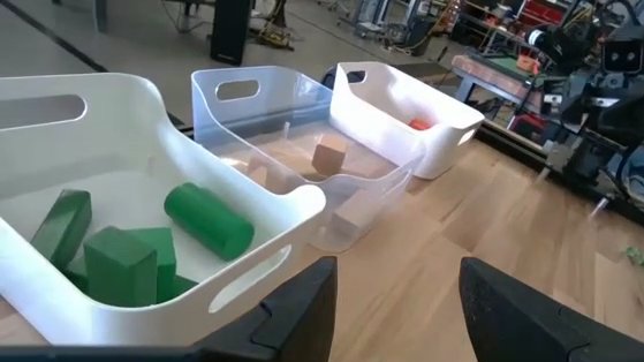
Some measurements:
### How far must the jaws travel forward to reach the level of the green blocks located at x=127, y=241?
Roughly 5.0 centimetres ahead of the tips.

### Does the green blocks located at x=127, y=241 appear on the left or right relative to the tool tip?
Left.

